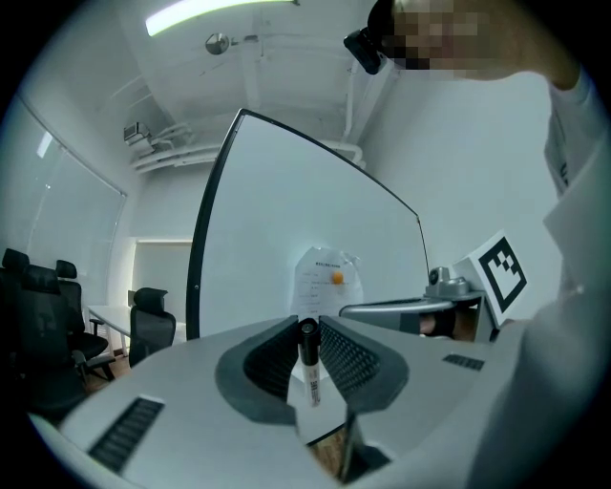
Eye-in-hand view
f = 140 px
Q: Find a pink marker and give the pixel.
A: no pink marker in this image
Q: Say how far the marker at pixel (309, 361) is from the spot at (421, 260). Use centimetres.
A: 93.2
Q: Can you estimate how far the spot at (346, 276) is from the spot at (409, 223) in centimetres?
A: 65.2
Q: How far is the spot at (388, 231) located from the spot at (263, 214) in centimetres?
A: 48.9
